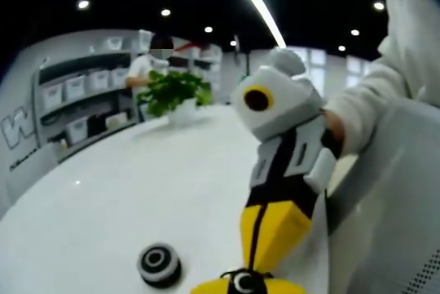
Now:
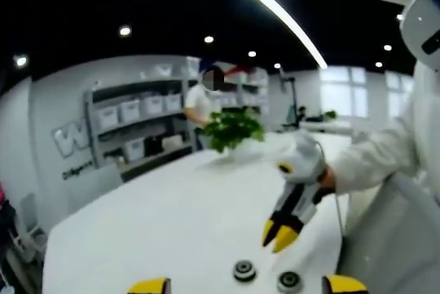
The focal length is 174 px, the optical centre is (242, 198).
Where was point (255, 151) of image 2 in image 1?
[198, 115]
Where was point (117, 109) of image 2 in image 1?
[62, 86]
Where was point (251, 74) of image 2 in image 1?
[205, 50]
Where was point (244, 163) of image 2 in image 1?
[184, 127]
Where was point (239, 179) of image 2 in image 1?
[176, 140]
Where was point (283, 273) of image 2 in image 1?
[234, 269]
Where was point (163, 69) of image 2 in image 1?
[113, 43]
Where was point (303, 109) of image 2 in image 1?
hidden
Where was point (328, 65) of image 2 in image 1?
[287, 45]
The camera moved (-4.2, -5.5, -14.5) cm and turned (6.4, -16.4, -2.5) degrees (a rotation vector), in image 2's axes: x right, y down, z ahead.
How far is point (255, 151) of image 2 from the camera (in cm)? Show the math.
In image 1: (198, 115)
Lens distortion: too large to triangulate
Depth ≈ 116.2 cm
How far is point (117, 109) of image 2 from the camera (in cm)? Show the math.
In image 1: (62, 86)
Lens distortion: too large to triangulate
Depth ≈ 152.9 cm
